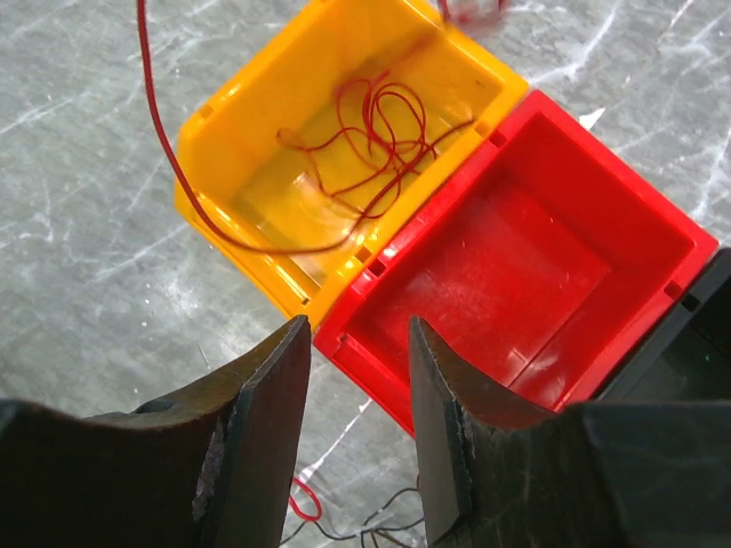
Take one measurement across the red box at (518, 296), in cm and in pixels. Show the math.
Real span ≈ 11.7 cm
Opposite edges: (423, 210), (605, 375)
Span in pixels = √((605 − 423)² + (375 − 210)²) = 246 px
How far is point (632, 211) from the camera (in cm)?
23.1
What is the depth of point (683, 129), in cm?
30.2
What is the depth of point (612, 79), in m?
0.31
